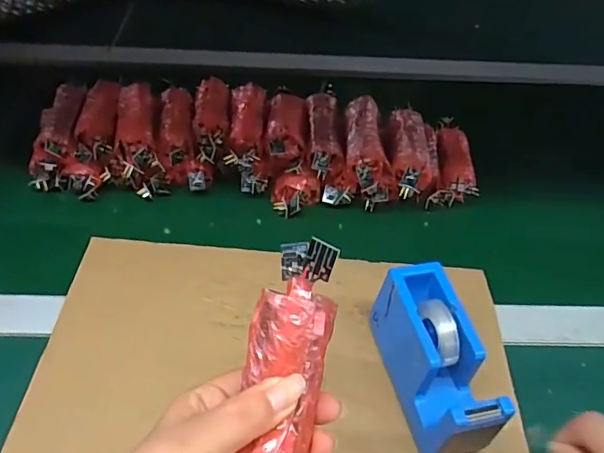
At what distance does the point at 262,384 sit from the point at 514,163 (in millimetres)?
1147

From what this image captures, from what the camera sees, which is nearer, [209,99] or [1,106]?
[209,99]

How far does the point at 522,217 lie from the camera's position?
1185mm

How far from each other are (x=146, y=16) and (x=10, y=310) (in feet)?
2.15

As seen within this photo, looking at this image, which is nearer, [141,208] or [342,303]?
[342,303]

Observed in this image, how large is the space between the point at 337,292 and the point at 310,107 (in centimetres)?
23.0

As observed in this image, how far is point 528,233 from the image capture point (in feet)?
3.84

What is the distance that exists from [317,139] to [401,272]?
0.21m

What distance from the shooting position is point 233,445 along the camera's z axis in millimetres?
223

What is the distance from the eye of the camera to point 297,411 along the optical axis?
0.775 ft

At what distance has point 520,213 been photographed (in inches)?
46.78

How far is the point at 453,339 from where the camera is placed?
0.37 m

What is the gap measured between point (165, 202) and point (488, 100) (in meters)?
0.89

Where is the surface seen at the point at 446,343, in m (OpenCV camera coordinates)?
(0.104, 0.084, 0.370)

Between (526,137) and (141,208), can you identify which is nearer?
(141,208)

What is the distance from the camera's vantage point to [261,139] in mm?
558

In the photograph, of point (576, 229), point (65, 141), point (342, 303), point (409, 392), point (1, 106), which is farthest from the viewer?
point (576, 229)

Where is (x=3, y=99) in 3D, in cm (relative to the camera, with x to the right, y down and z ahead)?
(-49.9, -21.2, 83.7)

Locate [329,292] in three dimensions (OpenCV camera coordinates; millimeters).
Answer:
(25, 61, 477)

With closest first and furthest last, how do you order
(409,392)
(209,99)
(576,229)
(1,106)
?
(409,392)
(209,99)
(1,106)
(576,229)

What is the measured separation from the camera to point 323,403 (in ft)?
0.84

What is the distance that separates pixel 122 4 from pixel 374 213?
632 millimetres

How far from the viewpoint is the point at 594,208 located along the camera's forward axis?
1.11 m
